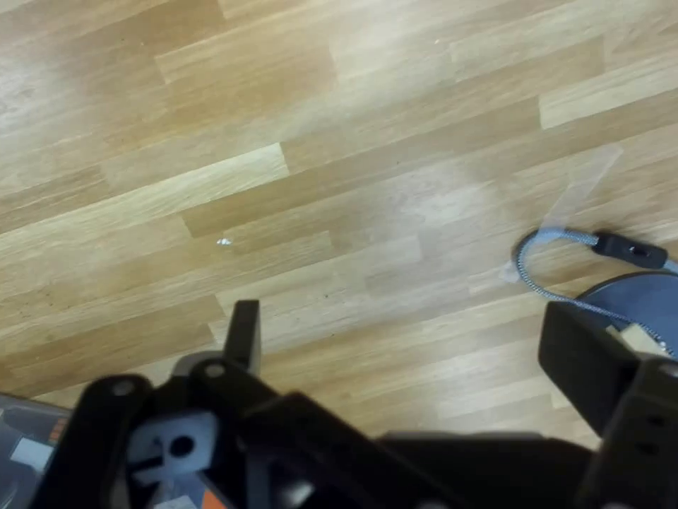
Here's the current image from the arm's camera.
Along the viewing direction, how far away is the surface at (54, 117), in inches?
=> 13.5
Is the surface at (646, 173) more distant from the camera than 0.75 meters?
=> nope
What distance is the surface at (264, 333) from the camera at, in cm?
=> 46.4
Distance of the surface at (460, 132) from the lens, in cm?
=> 38.6
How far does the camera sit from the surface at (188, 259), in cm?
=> 41.4
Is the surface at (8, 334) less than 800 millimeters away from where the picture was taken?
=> yep
